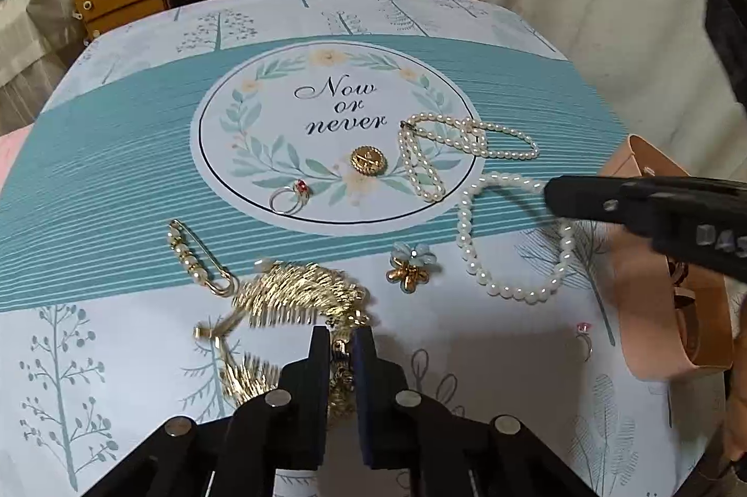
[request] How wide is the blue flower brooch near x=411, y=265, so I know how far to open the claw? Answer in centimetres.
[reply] 2.3
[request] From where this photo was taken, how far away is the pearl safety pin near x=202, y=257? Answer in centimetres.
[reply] 15.1
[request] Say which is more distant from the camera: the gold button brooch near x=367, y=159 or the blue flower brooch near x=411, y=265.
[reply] gold button brooch
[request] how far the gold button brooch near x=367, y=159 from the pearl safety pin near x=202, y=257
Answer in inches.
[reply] 4.1
